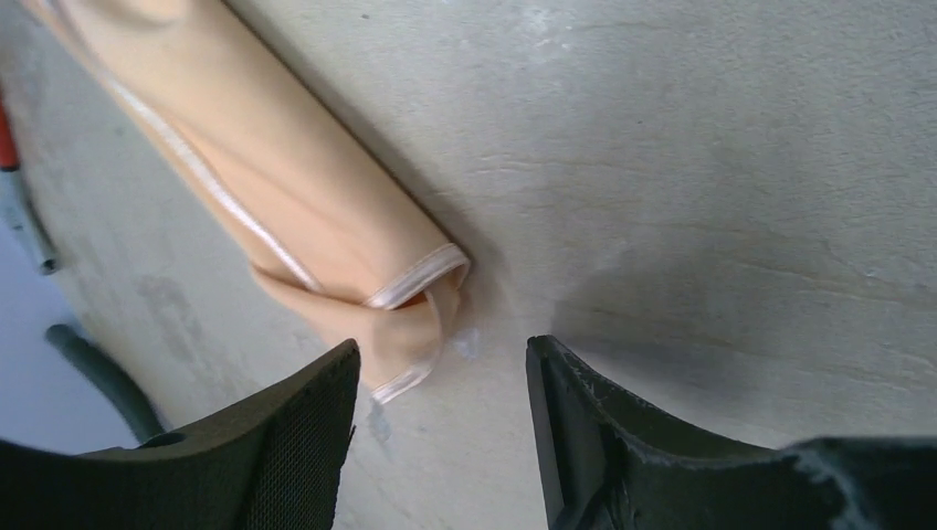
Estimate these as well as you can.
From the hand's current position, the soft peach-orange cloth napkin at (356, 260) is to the left.
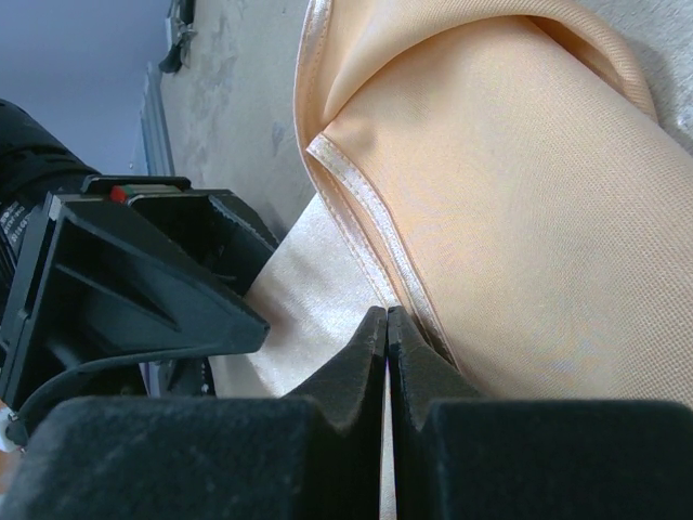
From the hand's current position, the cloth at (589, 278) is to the right.
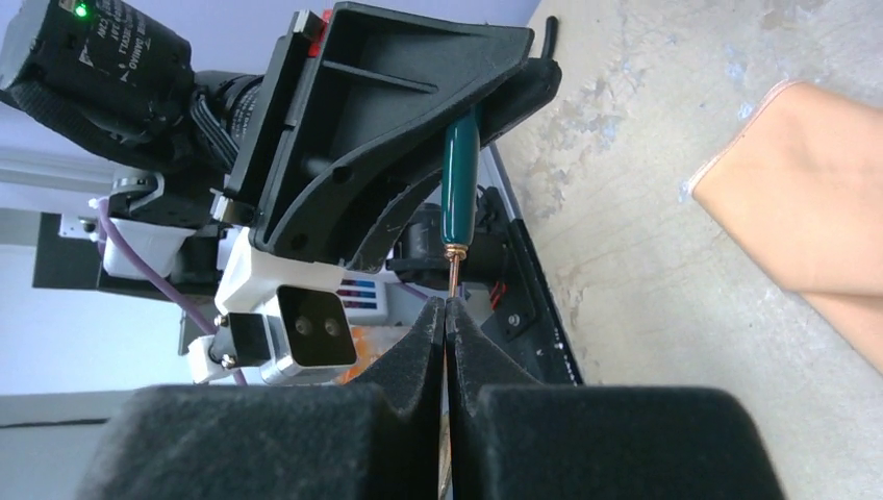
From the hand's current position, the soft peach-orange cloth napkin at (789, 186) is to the right.
